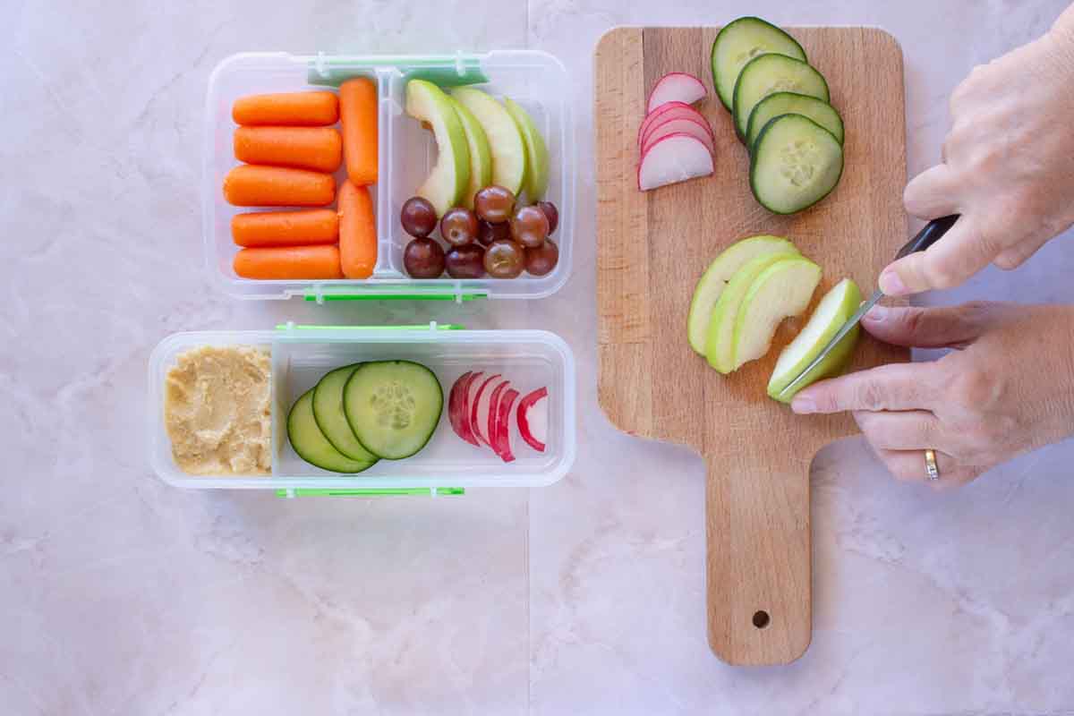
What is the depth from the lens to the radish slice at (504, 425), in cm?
73.5
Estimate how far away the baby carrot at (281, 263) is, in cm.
73.0
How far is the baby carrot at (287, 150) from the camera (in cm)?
73.2
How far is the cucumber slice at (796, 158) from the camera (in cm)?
71.4
